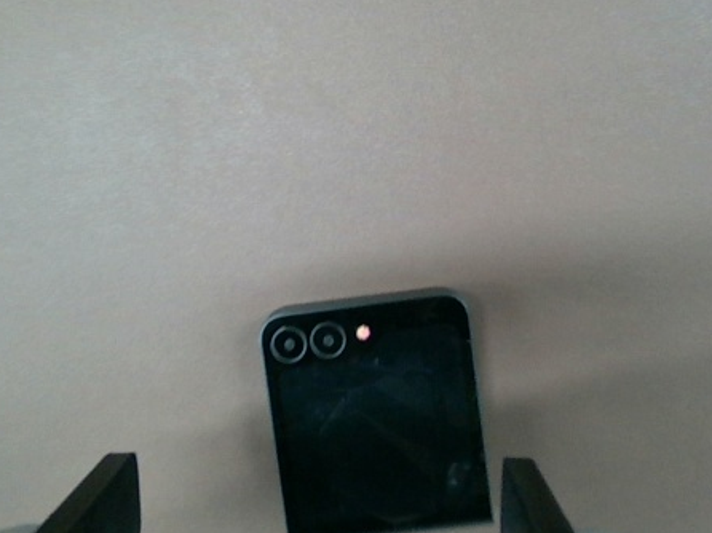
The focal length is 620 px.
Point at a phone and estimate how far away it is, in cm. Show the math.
Pixel: (371, 374)
Edges: (360, 297), (390, 531)
Size in pixels = sqrt((390 - 360)^2 + (531 - 297)^2) = 236 px
True size: about 8.3 cm
Depth = focal length * true size / size in pixels = 620 * 8.3 / 236 = 21.8 cm
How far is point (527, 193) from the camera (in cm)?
22.0
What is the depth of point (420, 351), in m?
0.212
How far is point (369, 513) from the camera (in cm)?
21.5
